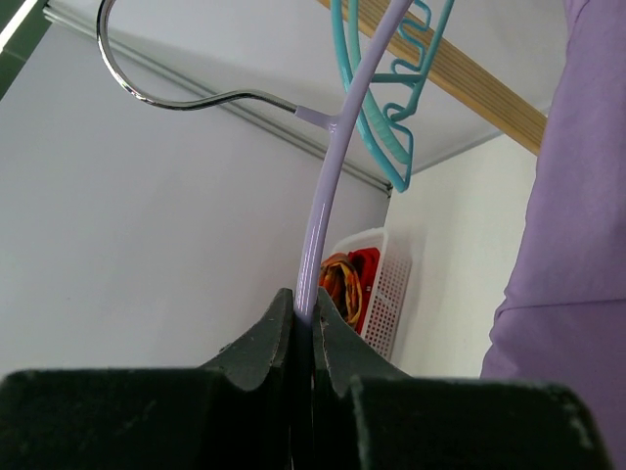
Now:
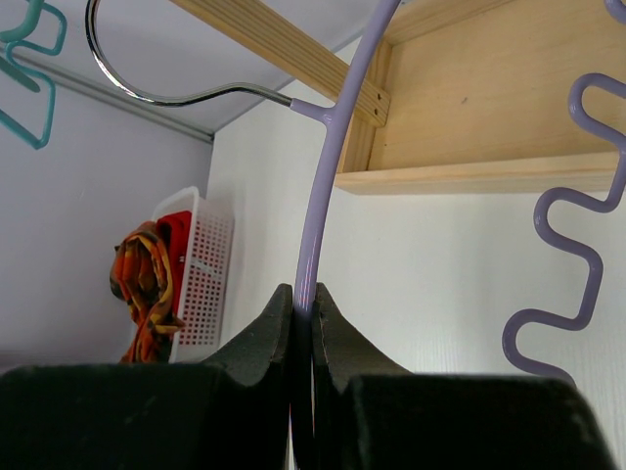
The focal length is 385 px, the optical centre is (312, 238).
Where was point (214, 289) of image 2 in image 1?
[390, 320]
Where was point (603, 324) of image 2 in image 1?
out of view
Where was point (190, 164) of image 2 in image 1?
[366, 209]
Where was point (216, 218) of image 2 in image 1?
[398, 258]
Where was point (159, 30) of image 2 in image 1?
[374, 99]
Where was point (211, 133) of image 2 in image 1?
[388, 183]
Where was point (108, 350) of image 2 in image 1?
hidden
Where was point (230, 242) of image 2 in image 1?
[406, 281]
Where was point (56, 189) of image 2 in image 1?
[266, 218]
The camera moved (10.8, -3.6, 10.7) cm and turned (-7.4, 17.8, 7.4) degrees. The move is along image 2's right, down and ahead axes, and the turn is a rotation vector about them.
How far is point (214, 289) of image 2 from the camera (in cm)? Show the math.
Same point in image 1: (390, 320)
Lens distortion: small
Without the rotation = (390, 320) rotated by (7.4, -17.8, -7.4) degrees = (275, 265)
Shift in x = 275 − 214 = 61 px
Pixels from centre = 275 − 312 = -37 px
Depth = (focal length × move right − pixels from centre × move ahead) / shift = (385 × 10.8 − (-37) × 10.7) / 61 = (4158 − (-395.9)) / 61 = 4553.9 / 61 = 74.7 cm
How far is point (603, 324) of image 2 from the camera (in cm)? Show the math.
Same point in image 1: out of view, so can't triangulate
Estimated depth ≈ 30.4 cm
